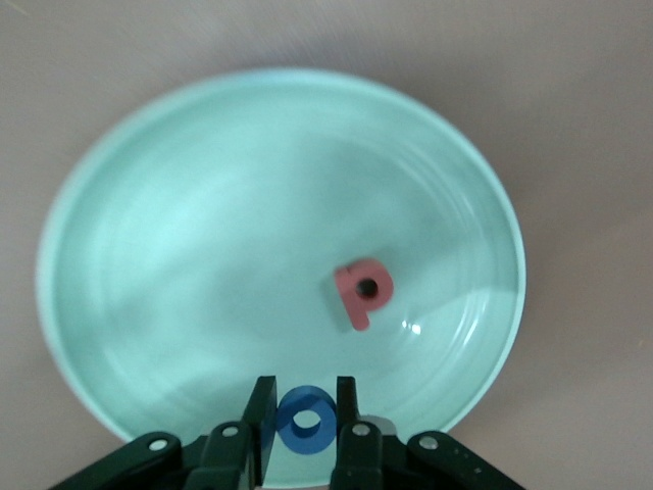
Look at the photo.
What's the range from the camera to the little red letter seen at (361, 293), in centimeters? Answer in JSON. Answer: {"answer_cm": 18.0}
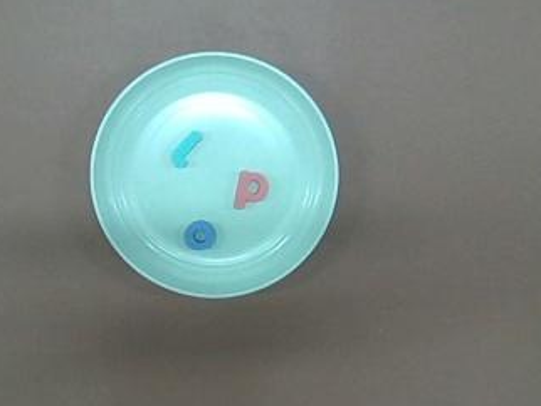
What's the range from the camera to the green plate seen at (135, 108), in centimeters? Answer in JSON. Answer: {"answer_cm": 51.4}
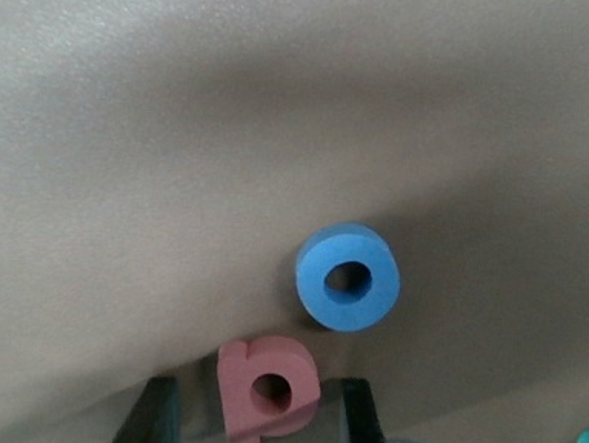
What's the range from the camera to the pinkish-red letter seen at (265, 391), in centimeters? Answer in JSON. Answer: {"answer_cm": 15.7}
